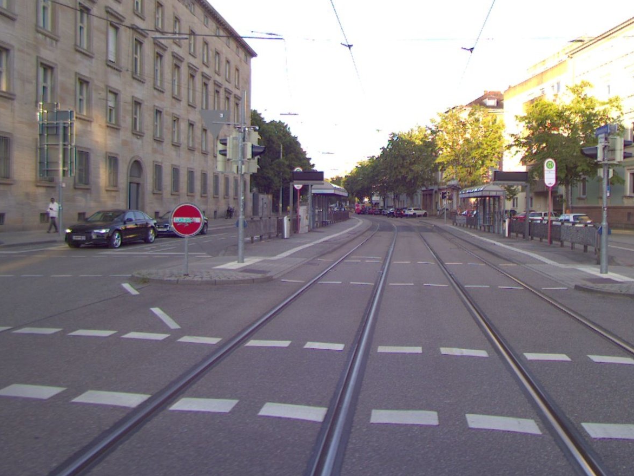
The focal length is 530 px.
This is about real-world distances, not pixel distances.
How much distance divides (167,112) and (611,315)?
42564mm

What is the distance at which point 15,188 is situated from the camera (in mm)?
27924

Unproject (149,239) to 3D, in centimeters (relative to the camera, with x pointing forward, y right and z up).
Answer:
(2370, -726, -3)

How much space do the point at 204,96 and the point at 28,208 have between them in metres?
27.3

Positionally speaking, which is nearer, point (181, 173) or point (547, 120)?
point (547, 120)

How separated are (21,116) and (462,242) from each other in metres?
23.0

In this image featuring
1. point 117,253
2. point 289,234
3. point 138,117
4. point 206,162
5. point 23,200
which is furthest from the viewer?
point 206,162

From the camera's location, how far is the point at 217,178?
56907 mm

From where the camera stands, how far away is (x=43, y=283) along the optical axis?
1033cm

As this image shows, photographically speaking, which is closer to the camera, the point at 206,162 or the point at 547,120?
the point at 547,120

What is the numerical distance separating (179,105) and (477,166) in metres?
35.6

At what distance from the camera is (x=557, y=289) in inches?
387

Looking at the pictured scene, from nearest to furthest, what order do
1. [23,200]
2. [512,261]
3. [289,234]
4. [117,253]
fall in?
[512,261] → [117,253] → [289,234] → [23,200]

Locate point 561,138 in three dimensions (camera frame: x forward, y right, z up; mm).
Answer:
(42516, 20198, 7870)

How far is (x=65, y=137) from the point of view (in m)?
26.9

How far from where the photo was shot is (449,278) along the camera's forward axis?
38.1 feet

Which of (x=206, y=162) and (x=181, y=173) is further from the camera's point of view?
(x=206, y=162)

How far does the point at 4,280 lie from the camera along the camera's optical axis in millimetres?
10959

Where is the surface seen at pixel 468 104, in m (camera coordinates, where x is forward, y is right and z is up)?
(75.29, 22.12, 18.66)

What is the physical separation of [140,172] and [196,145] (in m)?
11.0

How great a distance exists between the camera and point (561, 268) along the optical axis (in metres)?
12.8

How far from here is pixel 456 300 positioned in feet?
28.3

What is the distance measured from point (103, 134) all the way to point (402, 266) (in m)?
28.2
